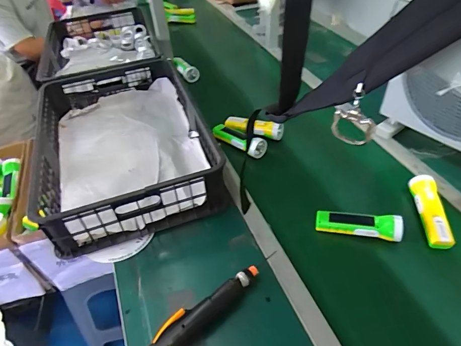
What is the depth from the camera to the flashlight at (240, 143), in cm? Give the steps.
Opposite edges: (212, 131), (266, 150)
Physical size parallel to the image plane ≈ 16.0 cm
Apparent size = √((266 - 212)² + (150 - 131)²) = 57 px
Focal length ≈ 340 px
Depth = focal length × physical size / apparent size = 340 × 16.0 / 57 = 95.4 cm
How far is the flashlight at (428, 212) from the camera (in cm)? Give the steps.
Opposite edges: (418, 175), (443, 249)
Physical size parallel to the image plane ≈ 16.9 cm
Apparent size = √((443 - 418)² + (249 - 175)²) = 78 px
Depth = focal length × physical size / apparent size = 340 × 16.9 / 78 = 73.7 cm
